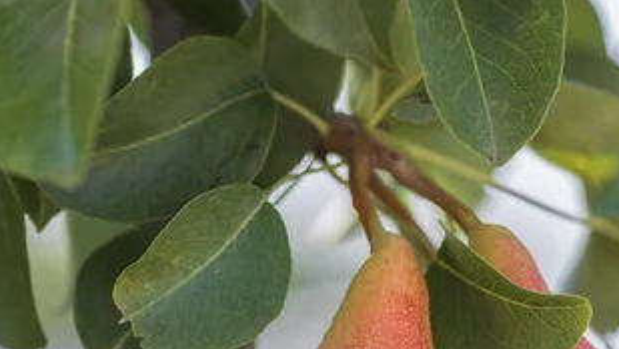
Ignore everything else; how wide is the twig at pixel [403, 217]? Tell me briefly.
0.4 cm or so.
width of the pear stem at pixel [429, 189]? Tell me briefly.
It's about 0.4 cm across.
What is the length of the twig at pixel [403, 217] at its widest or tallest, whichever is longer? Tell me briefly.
Estimated 2.6 cm.
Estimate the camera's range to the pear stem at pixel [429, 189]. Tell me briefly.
Its depth is about 61.9 cm.
